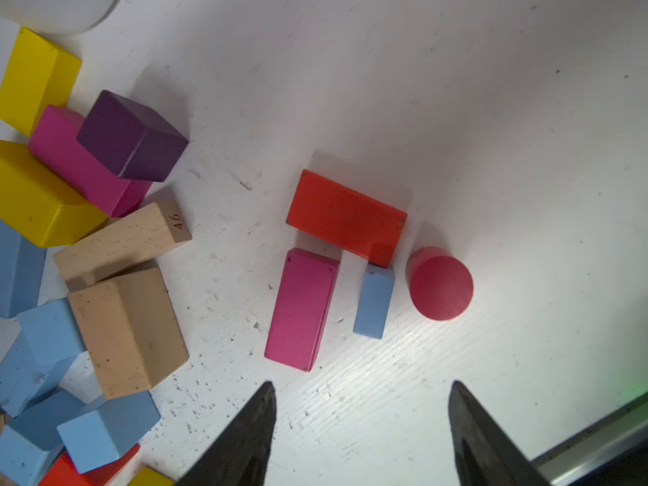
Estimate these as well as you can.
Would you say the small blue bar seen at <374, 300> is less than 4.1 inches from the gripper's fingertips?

yep

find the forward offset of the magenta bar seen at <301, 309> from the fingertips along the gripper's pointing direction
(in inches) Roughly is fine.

roughly 2 inches

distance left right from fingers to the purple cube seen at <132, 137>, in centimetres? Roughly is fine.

left 11 centimetres

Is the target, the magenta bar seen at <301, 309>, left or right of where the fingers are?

left

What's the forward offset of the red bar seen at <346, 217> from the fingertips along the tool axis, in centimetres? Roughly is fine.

roughly 7 centimetres

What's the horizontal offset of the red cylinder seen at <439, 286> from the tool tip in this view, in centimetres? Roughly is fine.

right 4 centimetres

